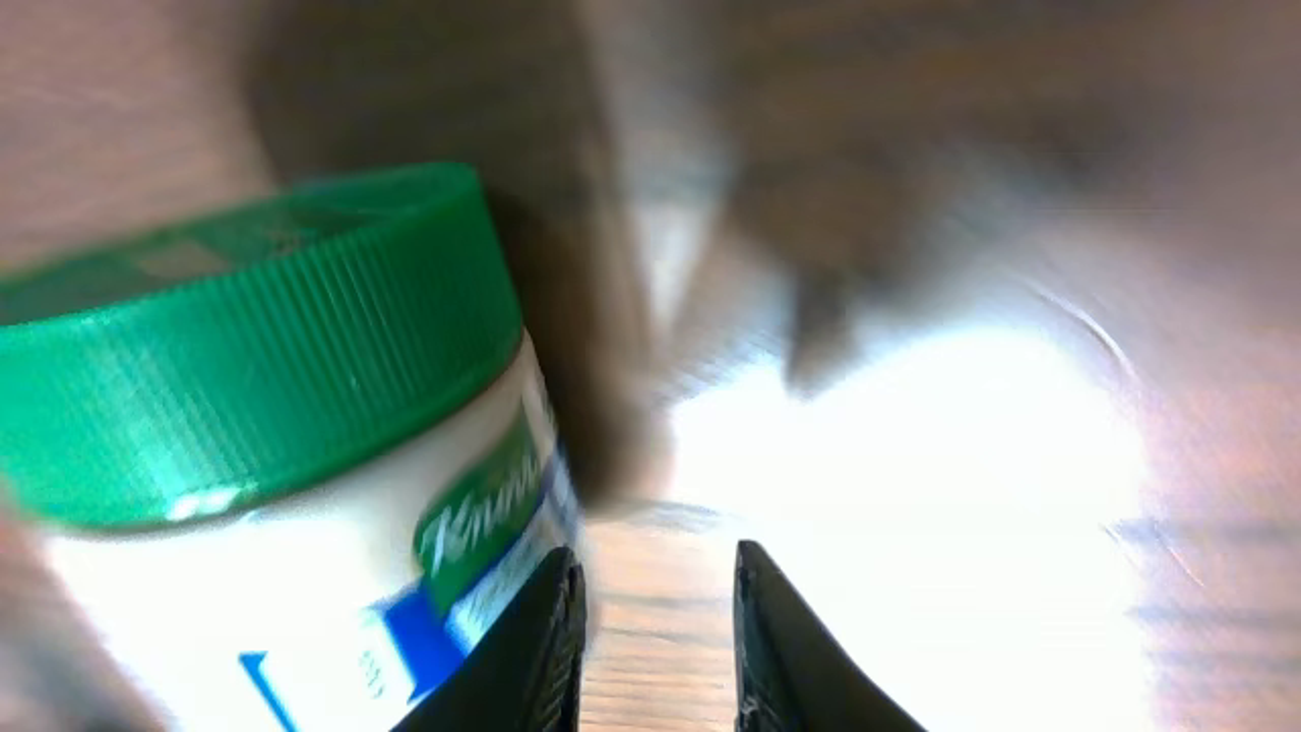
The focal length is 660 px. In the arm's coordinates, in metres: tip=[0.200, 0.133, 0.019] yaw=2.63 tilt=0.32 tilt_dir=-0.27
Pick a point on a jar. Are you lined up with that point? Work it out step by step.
Jar: pixel (281, 460)
Spot straight below the gripper: (701, 462)
Gap right in the picture ~ -0.039 m
Gap up in the picture ~ 0.029 m
Picture right, in the arm's axes = (cos(yaw), sin(yaw)) = (cos(2.63), sin(2.63)) = (-0.872, 0.490)
Picture up, in the arm's axes = (-sin(yaw), cos(yaw)) = (-0.490, -0.872)
Move = gap right * picture right + gap up * picture up = -0.039 * (-0.872, 0.490) + 0.029 * (-0.490, -0.872) = (0.020, -0.044) m
Goal = tip + move = (0.200, 0.133) + (0.020, -0.044) = (0.220, 0.089) m
Distance to move = sqrt(0.020**2 + (-0.044)**2) = 0.048 m
Lined up (within 0.02 m)? 0.048 >= 0.02, so no
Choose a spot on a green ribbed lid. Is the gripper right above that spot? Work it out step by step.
Green ribbed lid: pixel (240, 348)
Spot straight below the gripper: (701, 462)
Gap right in the picture ~ -0.042 m
Gap up in the picture ~ 0.042 m
Picture right, in the arm's axes = (cos(yaw), sin(yaw)) = (cos(2.63), sin(2.63)) = (-0.872, 0.490)
Picture up, in the arm's axes = (-sin(yaw), cos(yaw)) = (-0.490, -0.872)
Move = gap right * picture right + gap up * picture up = -0.042 * (-0.872, 0.490) + 0.042 * (-0.490, -0.872) = (0.016, -0.057) m
Goal = tip + move = (0.200, 0.133) + (0.016, -0.057) = (0.216, 0.076) m
Distance to move = sqrt(0.016**2 + (-0.057)**2) = 0.059 m
Lined up (within 0.02 m)? 0.059 >= 0.02, so no
